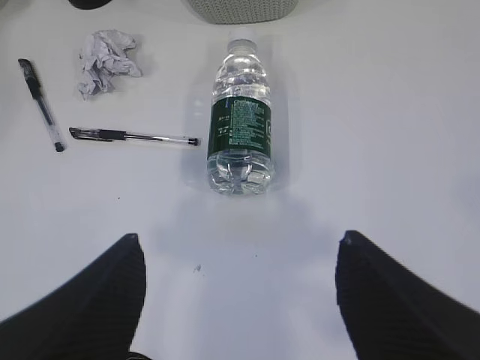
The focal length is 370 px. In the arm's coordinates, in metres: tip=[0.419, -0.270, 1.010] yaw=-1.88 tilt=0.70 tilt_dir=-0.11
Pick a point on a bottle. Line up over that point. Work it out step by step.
Bottle: pixel (238, 160)
Spot straight below the gripper: (274, 255)
Offset right in the image: about -0.027 m
Offset up in the image: about 0.081 m
Image right, in the arm's axes = (cos(yaw), sin(yaw)) = (cos(-1.88), sin(-1.88)) = (-0.304, -0.953)
Image up, in the arm's axes = (-sin(yaw), cos(yaw)) = (0.953, -0.304)
Move = offset right * image right + offset up * image up = -0.027 * (-0.304, -0.953) + 0.081 * (0.953, -0.304) = (0.085, 0.001) m
Goal = tip + move = (0.419, -0.270) + (0.085, 0.001) = (0.504, -0.269) m
Length of the move = sqrt(0.085^2 + 0.001^2) = 0.085 m
Lined up to begin with (within 0.02 m)? 0.085 >= 0.02, so no
